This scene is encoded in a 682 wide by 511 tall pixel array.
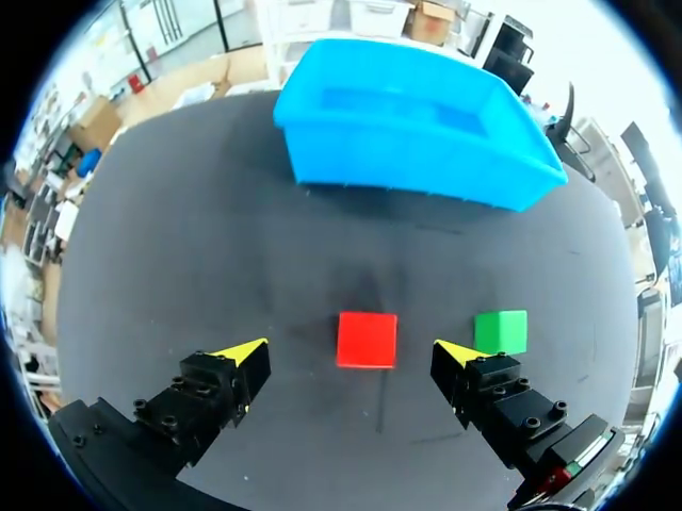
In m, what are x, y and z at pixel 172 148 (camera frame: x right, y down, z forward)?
(-0.213, -0.134, 0.179)

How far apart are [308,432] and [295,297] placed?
0.308 ft

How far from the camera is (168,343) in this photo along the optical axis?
12.1 cm

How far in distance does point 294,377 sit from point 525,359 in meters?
0.188

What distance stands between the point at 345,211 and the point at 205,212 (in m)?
0.118

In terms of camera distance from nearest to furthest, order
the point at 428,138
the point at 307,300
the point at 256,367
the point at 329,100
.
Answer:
the point at 256,367 → the point at 428,138 → the point at 307,300 → the point at 329,100

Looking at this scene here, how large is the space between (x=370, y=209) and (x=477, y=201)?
0.332 ft

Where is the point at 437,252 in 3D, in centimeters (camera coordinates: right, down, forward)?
(6.4, -0.6, 15.8)

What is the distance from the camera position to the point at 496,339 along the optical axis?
11.8 cm

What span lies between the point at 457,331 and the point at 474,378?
0.089 m

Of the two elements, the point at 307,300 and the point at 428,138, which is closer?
the point at 428,138

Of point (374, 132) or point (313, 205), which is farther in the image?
point (313, 205)

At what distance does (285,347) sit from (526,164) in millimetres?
209

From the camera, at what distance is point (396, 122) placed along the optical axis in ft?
0.345

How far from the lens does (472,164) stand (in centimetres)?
12.9

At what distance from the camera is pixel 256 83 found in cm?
102.6

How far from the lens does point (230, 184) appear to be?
16.5 centimetres

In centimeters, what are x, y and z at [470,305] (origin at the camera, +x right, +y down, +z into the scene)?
(8.9, 3.3, 14.8)

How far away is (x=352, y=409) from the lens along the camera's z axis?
0.122m

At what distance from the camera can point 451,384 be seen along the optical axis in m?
0.077

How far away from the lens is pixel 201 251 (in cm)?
14.6

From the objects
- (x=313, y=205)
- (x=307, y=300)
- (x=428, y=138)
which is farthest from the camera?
(x=313, y=205)
